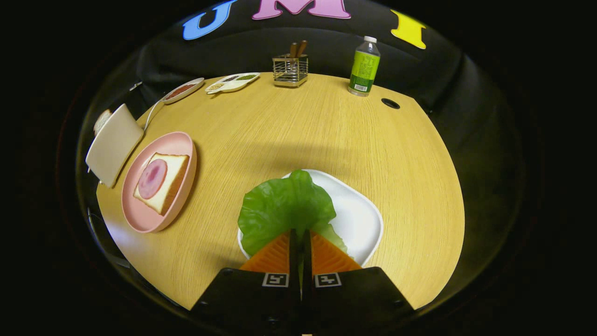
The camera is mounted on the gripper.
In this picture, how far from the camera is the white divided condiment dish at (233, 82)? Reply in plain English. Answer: Seen from the camera, the white divided condiment dish at (233, 82) lies at a depth of 35.9 cm.
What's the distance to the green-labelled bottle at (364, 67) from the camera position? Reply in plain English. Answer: Looking through the camera, the green-labelled bottle at (364, 67) is about 25.0 cm away.
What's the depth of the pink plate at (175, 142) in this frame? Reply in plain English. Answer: Measured from the camera, the pink plate at (175, 142) is 21.1 cm away.
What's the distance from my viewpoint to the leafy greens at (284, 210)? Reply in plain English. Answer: In this image, the depth of the leafy greens at (284, 210) is roughly 15.7 cm.
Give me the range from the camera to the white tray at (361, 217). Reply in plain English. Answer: From the viewpoint of this photo, the white tray at (361, 217) is 16.6 cm away.
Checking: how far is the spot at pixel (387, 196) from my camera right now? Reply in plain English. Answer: From the viewpoint of this photo, the spot at pixel (387, 196) is 19.3 cm away.
